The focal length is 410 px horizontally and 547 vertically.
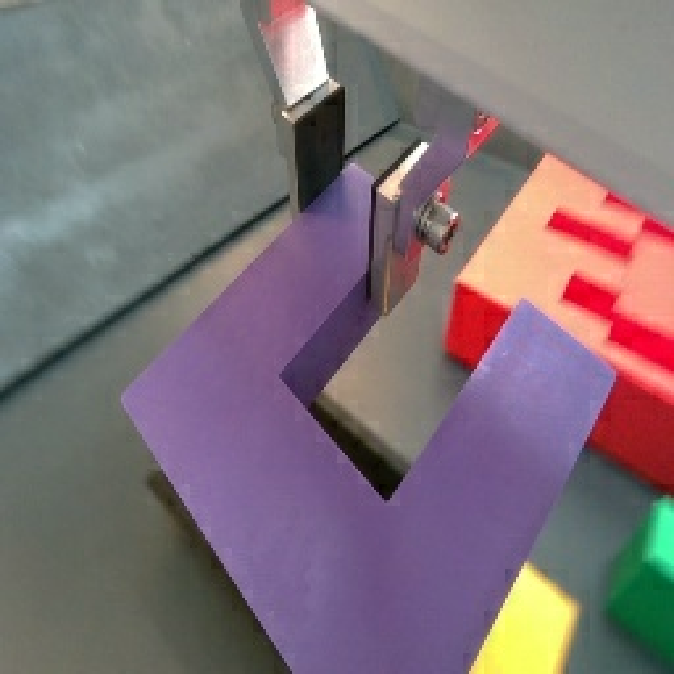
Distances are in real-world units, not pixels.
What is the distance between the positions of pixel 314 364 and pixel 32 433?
0.776 ft

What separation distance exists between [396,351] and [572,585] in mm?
160

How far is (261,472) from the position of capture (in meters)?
0.113

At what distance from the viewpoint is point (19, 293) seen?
298 mm

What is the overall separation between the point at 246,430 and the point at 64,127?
1.079ft

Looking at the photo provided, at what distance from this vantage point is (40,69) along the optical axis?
33.4 centimetres

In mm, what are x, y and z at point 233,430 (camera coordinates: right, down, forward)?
(-28, 20, 118)

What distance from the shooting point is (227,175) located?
41.4 centimetres

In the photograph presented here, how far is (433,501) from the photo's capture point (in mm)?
109

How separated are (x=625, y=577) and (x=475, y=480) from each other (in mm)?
156

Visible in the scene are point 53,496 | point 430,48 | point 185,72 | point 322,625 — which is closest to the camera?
point 430,48

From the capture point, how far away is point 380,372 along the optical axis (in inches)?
12.27

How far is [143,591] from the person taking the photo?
0.216 meters

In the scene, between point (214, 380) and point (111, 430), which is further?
point (111, 430)

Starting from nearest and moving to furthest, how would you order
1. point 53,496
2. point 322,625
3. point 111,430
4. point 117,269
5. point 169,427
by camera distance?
point 322,625 → point 169,427 → point 53,496 → point 111,430 → point 117,269

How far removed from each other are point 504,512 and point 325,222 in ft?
0.304

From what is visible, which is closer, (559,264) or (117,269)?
(559,264)

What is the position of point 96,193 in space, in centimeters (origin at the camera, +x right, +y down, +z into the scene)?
(-19.5, -9.0, 34.0)

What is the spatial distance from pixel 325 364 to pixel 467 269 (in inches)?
7.28

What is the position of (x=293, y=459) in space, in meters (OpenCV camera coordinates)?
(-0.010, 0.026, 0.114)

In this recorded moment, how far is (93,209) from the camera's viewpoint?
1.105 ft

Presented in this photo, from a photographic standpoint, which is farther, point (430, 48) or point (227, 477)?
point (227, 477)

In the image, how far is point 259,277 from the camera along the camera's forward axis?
0.466ft
